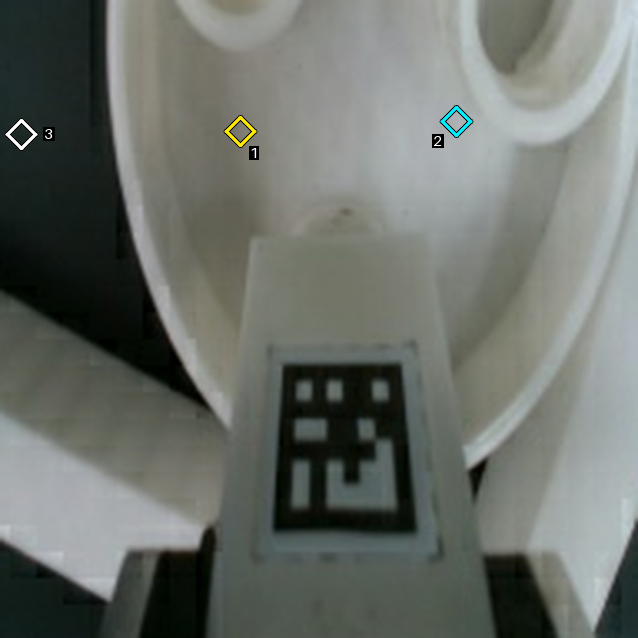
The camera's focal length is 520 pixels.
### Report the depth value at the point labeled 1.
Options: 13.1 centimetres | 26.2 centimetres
13.1 centimetres

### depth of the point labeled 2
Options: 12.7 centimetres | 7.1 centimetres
12.7 centimetres

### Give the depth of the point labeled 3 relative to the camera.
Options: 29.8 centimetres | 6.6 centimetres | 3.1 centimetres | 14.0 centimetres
14.0 centimetres

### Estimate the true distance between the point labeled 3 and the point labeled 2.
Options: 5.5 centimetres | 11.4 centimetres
11.4 centimetres

